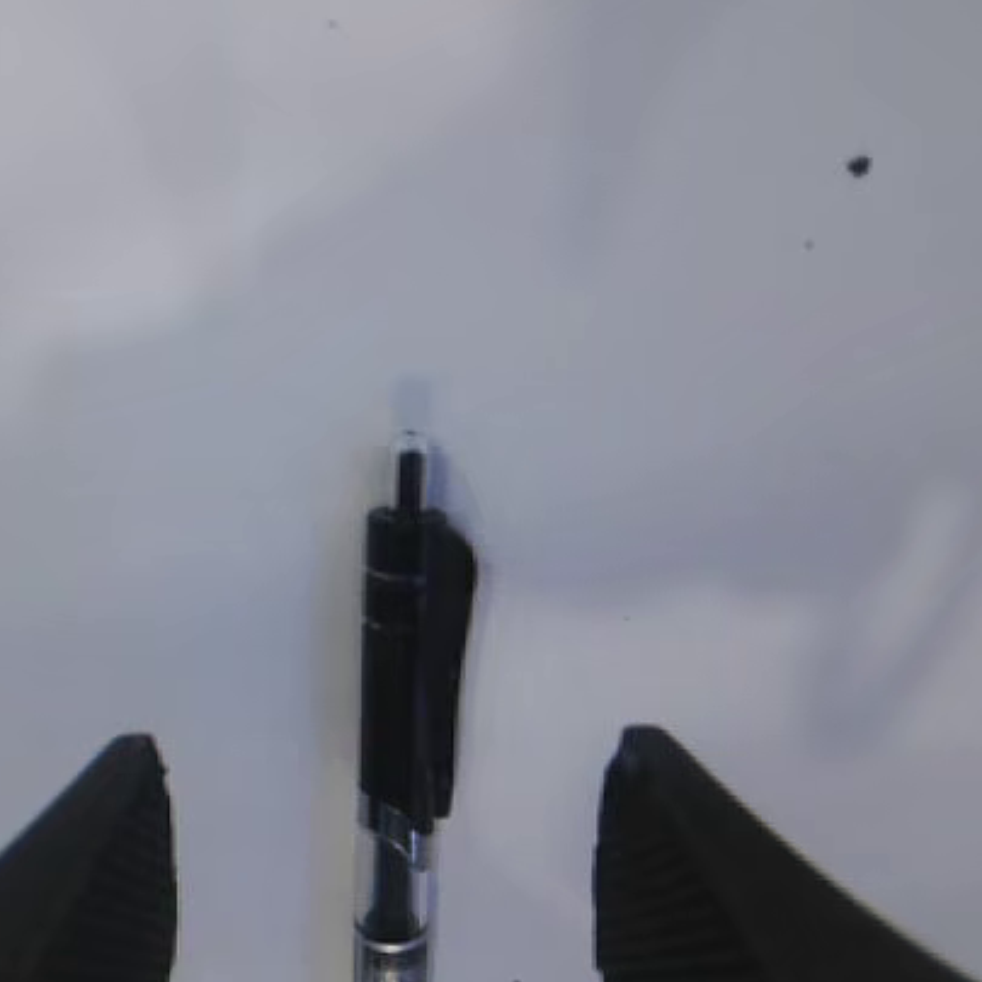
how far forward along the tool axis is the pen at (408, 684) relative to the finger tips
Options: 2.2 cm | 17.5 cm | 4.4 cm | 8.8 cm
4.4 cm
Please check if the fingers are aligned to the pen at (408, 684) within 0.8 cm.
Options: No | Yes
No
